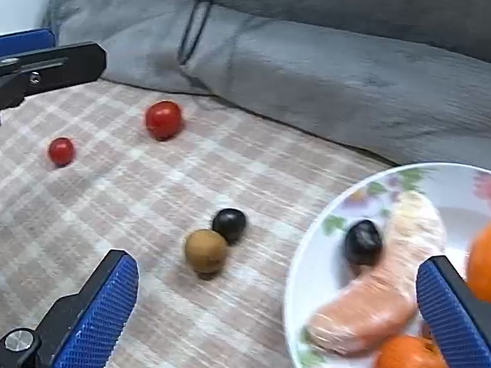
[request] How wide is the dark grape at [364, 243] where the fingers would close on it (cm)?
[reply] A gripper closing on the dark grape at [364, 243] needs an opening of about 2.2 cm.
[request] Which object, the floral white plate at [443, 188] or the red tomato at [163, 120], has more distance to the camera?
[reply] Between the floral white plate at [443, 188] and the red tomato at [163, 120], the one lying at greater depth is the red tomato.
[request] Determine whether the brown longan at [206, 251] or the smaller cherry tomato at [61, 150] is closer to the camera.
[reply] Looking at the brown longan at [206, 251] and the smaller cherry tomato at [61, 150], what sits nearer the lens is the brown longan.
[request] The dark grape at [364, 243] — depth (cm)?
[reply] In camera coordinates, the dark grape at [364, 243] has a depth of 20.8 cm.
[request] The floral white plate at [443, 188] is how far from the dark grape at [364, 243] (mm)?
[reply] The actual distance between the dark grape at [364, 243] and the floral white plate at [443, 188] is close to 73 mm.
